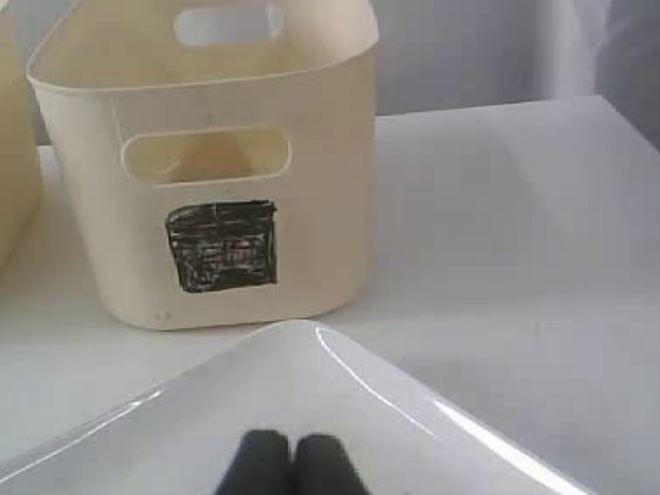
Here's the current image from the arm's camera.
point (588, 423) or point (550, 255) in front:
Point (588, 423)
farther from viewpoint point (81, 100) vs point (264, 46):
Point (264, 46)
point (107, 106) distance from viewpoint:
390mm
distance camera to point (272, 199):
433mm
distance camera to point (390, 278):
527mm
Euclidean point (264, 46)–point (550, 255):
271mm
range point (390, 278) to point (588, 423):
164mm
